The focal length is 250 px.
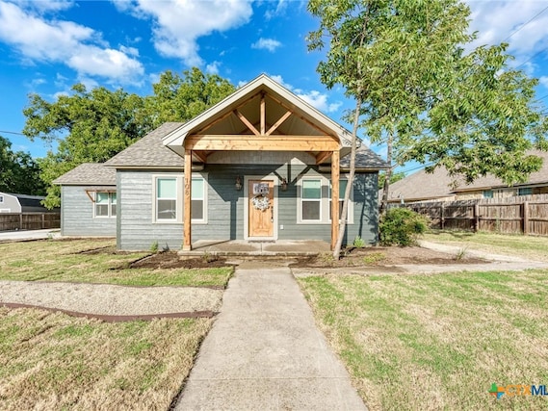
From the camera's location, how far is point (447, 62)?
6.48 metres

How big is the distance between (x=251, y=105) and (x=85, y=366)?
695 centimetres

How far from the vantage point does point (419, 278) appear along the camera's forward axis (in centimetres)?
513

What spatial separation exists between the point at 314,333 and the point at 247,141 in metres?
4.88

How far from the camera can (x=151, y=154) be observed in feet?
28.1

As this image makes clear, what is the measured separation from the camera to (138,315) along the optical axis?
322 centimetres

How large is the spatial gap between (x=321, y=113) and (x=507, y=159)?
815cm

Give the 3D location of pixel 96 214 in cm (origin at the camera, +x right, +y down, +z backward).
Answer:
(-911, 44, -1245)

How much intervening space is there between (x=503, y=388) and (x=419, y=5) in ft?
23.5

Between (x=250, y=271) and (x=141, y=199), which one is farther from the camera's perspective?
(x=141, y=199)

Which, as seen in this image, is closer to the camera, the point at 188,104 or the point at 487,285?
the point at 487,285

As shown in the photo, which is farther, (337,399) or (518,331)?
(518,331)

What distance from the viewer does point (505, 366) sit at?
7.78ft

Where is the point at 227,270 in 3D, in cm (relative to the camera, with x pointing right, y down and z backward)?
(-103, 143, -545)

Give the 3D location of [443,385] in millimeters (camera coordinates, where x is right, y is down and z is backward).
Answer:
(1344, 1437, -2079)

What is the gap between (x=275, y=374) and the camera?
7.18 feet

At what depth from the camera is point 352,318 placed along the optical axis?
10.8 ft

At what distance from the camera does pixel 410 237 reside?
8.96 meters

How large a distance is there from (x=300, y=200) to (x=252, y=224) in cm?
186

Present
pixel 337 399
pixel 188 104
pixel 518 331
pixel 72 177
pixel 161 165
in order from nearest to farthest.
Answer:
pixel 337 399, pixel 518 331, pixel 161 165, pixel 72 177, pixel 188 104

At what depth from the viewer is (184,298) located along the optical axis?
3822 millimetres

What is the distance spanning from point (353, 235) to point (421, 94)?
4627 millimetres

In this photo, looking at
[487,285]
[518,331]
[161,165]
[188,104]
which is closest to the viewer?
[518,331]
